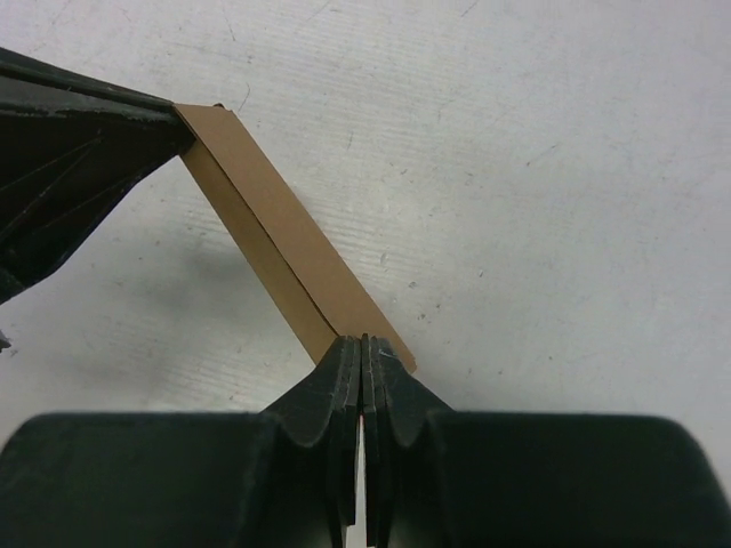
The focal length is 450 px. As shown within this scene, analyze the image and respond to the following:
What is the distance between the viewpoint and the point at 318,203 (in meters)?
0.254

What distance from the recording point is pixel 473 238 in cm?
24.9

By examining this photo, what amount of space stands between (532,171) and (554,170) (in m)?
0.012

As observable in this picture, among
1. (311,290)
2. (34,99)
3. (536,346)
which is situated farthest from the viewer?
(536,346)

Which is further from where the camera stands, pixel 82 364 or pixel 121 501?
pixel 82 364

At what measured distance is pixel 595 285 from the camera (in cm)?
24.4

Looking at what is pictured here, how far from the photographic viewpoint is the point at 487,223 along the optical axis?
25.0 centimetres

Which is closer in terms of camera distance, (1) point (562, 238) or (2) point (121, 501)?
(2) point (121, 501)

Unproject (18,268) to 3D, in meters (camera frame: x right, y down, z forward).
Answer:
(-0.105, -0.001, 0.135)

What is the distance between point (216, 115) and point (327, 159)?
0.093 metres

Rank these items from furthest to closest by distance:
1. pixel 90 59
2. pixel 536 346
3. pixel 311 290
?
pixel 90 59
pixel 536 346
pixel 311 290

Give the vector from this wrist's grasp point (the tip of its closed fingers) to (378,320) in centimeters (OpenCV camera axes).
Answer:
(0.8, -0.2, 0.8)

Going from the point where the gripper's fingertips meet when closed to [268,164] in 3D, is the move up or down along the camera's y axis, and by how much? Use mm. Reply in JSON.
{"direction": "up", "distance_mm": 60}

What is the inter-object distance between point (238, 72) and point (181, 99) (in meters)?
0.037

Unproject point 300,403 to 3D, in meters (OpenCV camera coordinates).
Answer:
(-0.012, 0.025, 0.086)

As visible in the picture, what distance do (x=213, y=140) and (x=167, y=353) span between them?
135 mm

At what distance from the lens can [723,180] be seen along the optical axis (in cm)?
24.9

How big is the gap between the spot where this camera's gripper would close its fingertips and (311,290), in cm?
2.0

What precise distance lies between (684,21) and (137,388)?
377 millimetres

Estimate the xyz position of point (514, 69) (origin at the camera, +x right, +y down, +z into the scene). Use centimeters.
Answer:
(8.8, -11.9, 26.0)

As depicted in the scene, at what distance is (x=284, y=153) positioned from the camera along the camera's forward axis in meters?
0.258

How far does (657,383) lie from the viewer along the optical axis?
0.778 feet

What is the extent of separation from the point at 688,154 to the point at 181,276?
0.964ft

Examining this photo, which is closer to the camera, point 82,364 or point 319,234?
point 319,234

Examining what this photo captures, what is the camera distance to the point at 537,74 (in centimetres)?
25.9

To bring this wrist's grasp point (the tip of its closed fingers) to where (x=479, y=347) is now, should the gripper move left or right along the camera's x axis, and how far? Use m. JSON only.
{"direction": "right", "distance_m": 0.065}

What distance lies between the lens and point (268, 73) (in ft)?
0.867
